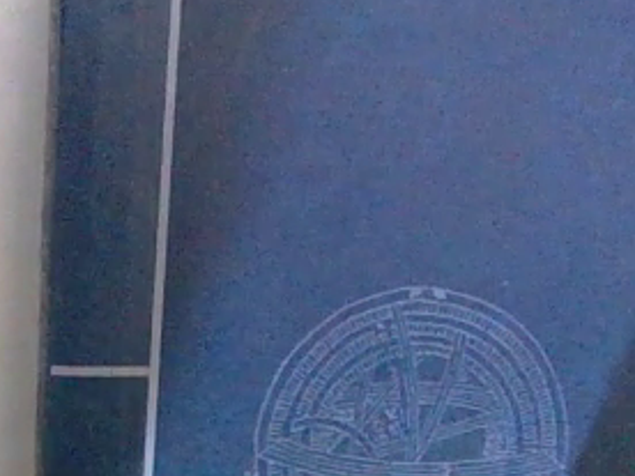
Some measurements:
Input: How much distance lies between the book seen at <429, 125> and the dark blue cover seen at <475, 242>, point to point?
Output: 0.012m.
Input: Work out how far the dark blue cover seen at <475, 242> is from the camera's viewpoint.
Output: 0.087m.
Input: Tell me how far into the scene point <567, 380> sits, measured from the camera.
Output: 0.090m.
